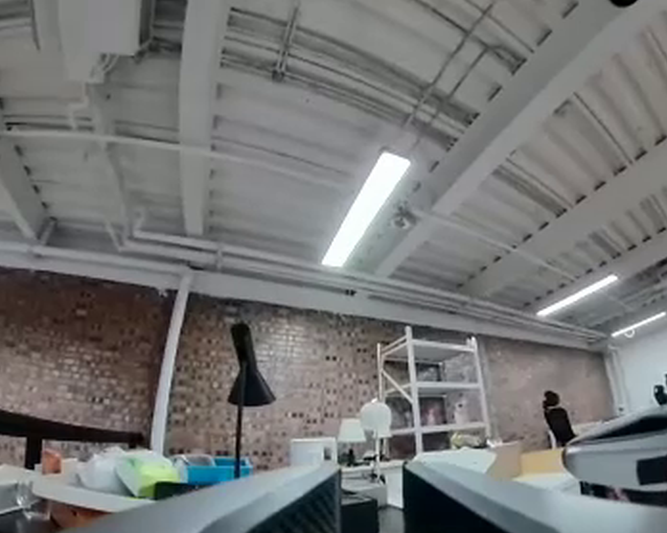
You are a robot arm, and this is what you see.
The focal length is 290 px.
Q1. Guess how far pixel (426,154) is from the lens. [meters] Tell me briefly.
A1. Approximately 2.27 m.

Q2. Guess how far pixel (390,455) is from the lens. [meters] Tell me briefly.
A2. Approximately 2.45 m.

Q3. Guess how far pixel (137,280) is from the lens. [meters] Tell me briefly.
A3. Approximately 2.72 m.

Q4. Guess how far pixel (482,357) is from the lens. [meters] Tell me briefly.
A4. Approximately 3.74 m.

